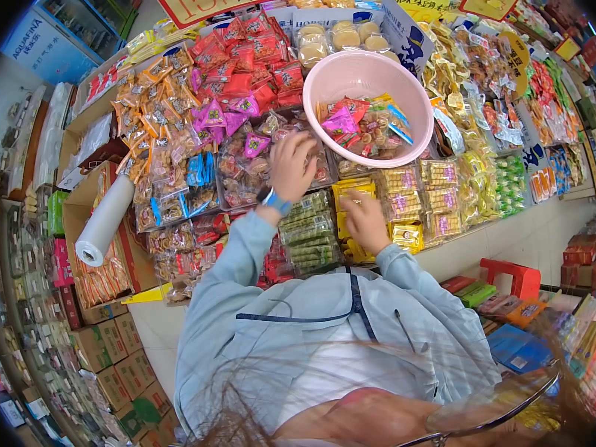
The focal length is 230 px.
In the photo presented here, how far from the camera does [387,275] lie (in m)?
0.450

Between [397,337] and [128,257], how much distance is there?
2.396 ft

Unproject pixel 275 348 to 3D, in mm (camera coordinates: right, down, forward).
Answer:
(-24, 131, 216)

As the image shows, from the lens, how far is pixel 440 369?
174mm

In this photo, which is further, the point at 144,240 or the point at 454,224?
the point at 144,240

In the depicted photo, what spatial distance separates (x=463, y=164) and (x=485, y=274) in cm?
139.5

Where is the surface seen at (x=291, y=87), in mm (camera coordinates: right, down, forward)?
(-18, -369, 549)

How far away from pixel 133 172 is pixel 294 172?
0.532 m

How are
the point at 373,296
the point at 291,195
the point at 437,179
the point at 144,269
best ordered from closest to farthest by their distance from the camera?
the point at 373,296
the point at 291,195
the point at 437,179
the point at 144,269

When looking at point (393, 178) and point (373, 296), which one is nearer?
point (373, 296)

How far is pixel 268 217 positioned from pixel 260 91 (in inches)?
14.18

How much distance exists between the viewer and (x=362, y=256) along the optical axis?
56.2 centimetres

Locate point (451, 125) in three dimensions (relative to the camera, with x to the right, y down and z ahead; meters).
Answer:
(0.455, -0.297, 0.530)

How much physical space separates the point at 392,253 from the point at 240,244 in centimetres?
30.8

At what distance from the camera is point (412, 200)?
52.5 cm

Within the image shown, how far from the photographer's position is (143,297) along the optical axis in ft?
2.746

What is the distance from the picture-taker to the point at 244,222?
0.420m

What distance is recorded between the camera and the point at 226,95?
1.638 feet

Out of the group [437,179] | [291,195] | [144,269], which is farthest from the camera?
[144,269]

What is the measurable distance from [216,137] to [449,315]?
0.653 metres

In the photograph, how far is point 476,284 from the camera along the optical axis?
1.171m

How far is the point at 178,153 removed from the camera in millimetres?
509

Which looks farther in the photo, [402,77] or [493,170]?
[493,170]
